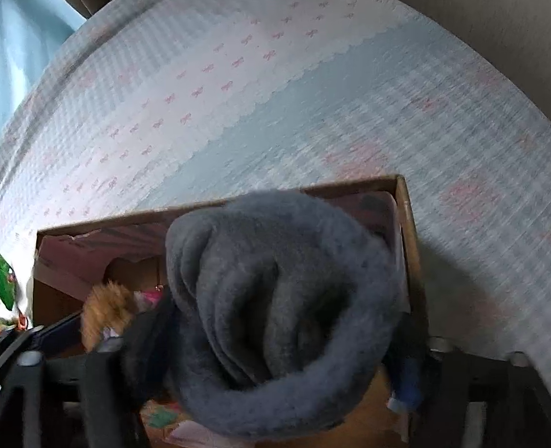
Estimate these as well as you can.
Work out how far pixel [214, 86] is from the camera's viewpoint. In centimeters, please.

Close to 30.7 cm.

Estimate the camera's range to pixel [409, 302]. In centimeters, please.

11.9 cm from the camera.

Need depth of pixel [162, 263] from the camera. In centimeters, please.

Somewhere near 25.6 cm.

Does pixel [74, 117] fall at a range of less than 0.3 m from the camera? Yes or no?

no

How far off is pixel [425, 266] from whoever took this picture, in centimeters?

20.2 cm from the camera.

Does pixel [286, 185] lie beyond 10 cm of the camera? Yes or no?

yes

